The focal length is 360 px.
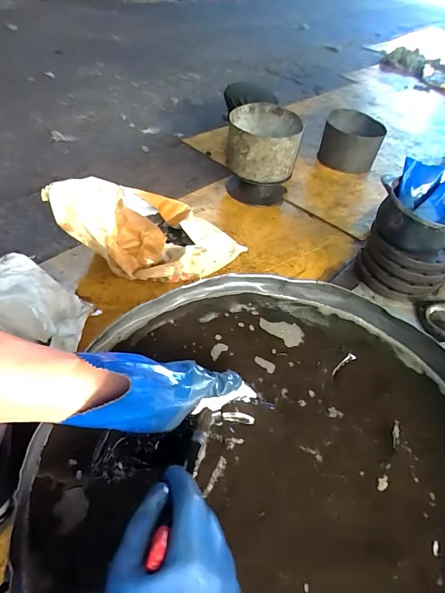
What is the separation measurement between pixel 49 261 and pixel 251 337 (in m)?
0.887

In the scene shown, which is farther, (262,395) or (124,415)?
(262,395)

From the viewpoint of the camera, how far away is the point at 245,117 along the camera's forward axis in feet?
4.755

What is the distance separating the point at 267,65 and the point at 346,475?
2608 millimetres

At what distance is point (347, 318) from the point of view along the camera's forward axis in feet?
2.009

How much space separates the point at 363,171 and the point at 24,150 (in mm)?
1550

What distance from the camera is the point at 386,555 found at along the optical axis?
1.258 ft

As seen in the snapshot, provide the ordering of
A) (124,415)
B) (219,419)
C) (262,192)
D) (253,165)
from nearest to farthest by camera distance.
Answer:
(124,415) → (219,419) → (253,165) → (262,192)

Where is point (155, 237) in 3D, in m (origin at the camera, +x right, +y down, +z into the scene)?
(-0.190, -0.169, 1.039)

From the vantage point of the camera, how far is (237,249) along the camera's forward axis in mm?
1268

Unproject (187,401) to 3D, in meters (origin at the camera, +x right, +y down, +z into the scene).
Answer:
(-0.041, 0.122, 0.423)

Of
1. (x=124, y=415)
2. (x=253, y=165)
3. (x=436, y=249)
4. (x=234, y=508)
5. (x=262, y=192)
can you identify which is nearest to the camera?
(x=124, y=415)

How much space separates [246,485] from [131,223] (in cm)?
81.0

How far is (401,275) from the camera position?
108.4 cm

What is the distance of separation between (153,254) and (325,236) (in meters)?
0.641

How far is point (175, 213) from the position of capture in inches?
52.50

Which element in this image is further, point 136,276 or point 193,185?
point 193,185

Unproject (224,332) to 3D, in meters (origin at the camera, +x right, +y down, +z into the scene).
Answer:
(0.003, 0.056, 0.569)

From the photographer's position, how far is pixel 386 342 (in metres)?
0.584

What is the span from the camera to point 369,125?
166.4 cm

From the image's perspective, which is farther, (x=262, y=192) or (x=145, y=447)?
(x=262, y=192)

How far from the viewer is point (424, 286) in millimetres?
1072

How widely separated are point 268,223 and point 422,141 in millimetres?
1106
